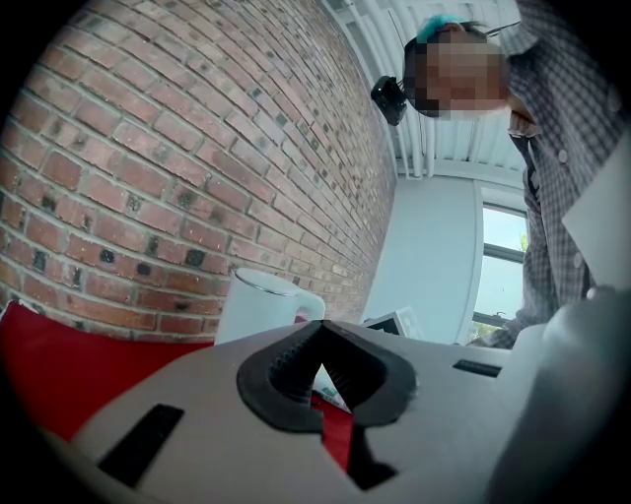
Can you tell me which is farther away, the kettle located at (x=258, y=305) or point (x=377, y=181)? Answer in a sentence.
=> Point (x=377, y=181) is the more distant one.
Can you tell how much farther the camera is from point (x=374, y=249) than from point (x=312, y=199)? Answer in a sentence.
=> That's about 83.5 cm.
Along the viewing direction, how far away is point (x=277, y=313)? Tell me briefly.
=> About 23.2 cm from the camera.
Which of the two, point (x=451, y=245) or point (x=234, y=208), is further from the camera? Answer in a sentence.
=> That would be point (x=451, y=245).
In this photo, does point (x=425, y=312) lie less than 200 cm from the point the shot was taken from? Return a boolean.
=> True
